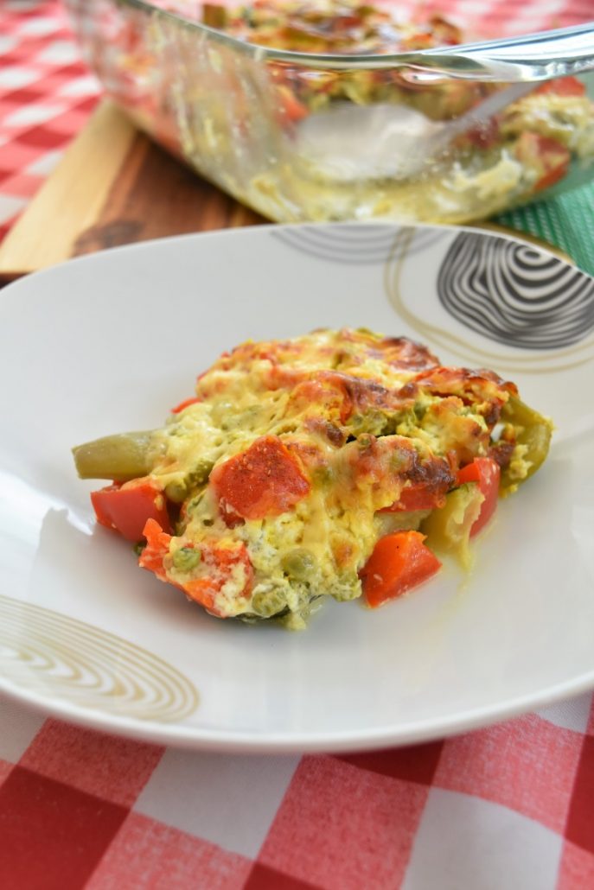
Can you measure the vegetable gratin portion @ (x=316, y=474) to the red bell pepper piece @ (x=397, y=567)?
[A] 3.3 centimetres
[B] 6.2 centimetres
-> [A]
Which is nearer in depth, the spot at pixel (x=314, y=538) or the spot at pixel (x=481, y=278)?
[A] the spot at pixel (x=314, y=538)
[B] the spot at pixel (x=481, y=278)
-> [A]
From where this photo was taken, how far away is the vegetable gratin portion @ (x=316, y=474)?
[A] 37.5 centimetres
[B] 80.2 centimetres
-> [A]
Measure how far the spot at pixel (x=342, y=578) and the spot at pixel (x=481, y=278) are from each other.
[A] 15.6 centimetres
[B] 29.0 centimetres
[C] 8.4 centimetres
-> [A]
